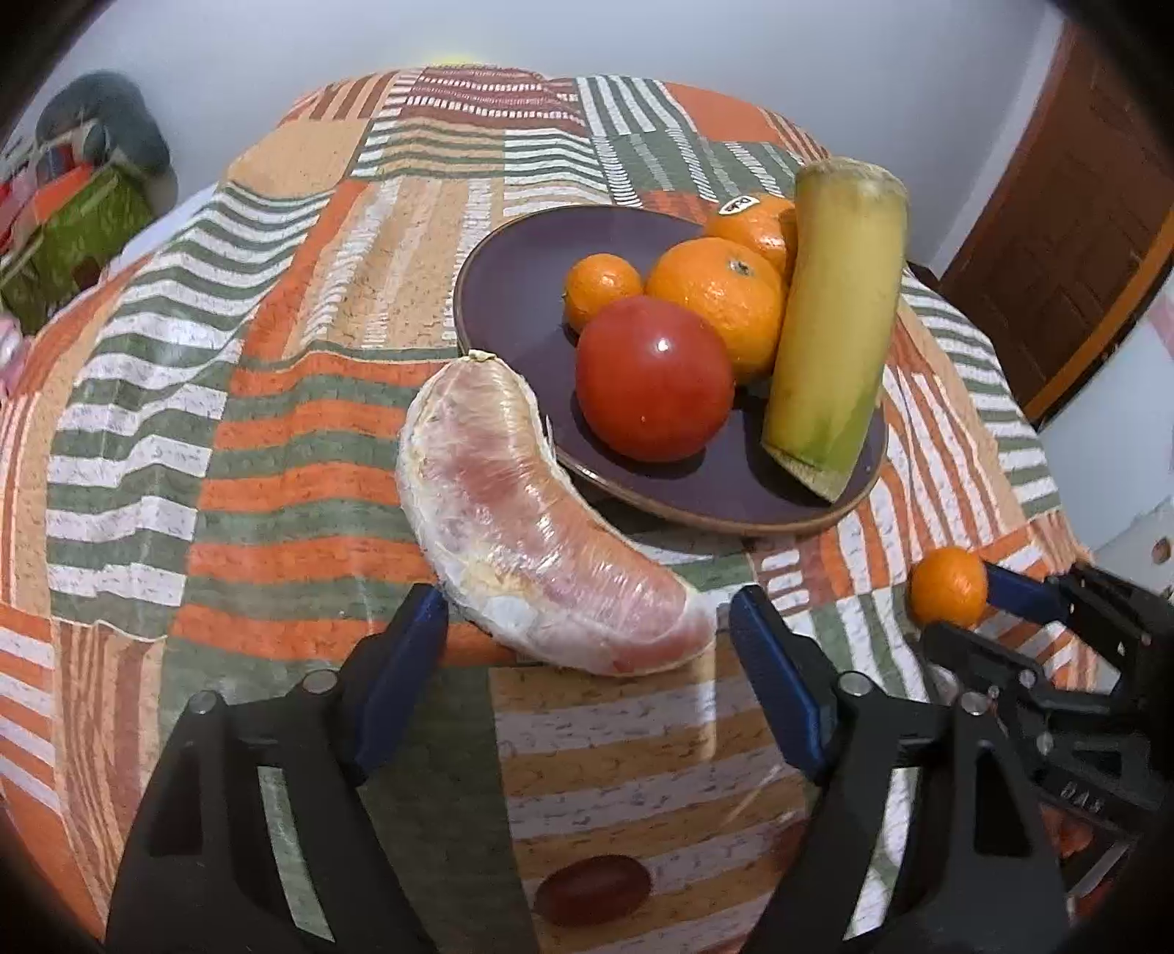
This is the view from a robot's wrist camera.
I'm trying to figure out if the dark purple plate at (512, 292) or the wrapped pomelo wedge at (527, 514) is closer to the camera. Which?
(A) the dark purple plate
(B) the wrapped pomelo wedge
(B)
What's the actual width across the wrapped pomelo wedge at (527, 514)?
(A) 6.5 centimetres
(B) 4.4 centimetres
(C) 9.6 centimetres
(B)
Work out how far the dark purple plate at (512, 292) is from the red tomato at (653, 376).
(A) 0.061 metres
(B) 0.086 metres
(B)
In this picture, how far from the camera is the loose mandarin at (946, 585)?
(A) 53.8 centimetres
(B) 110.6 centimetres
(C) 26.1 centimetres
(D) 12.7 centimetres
(D)
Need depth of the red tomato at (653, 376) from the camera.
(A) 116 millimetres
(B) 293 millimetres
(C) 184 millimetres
(A)
